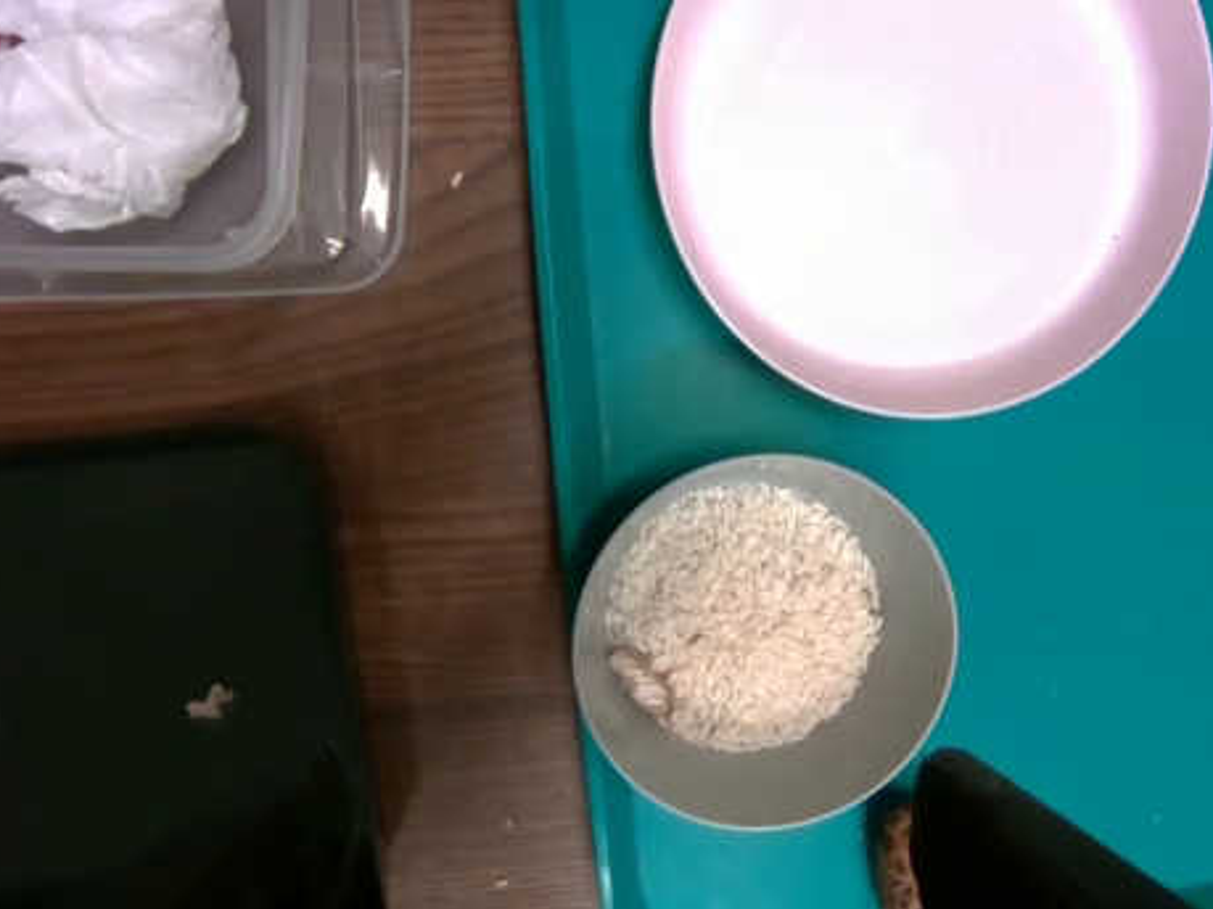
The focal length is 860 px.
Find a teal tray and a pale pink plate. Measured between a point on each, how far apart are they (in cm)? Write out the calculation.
Teal tray: at (1084, 492), depth ~ 31.6 cm
Pale pink plate: at (931, 157), depth ~ 29.2 cm
Difference across the image ~ 13.2 cm
Depth difference = 31.6 - 29.2 = 2.4 cm
Distance = sqrt(difference across the image**2 + depth difference**2) = sqrt(13.2**2 + 2.4**2) = 13.4 cm
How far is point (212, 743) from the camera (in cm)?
29.7
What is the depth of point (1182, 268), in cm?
30.7
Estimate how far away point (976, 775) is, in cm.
8.3
